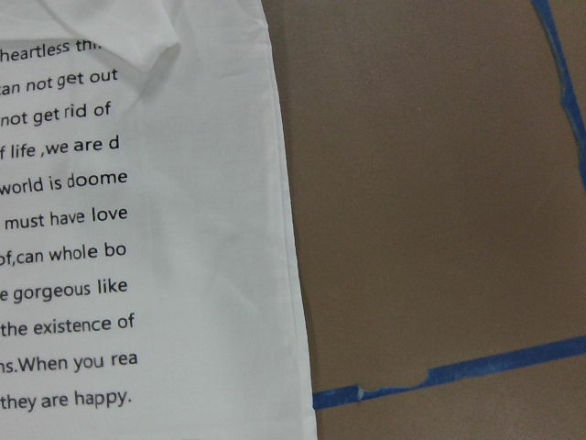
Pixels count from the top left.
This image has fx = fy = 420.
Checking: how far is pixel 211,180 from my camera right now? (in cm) Approximately 25.6 cm
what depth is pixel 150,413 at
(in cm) Approximately 24.9 cm
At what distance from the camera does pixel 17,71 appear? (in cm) Approximately 27.0 cm
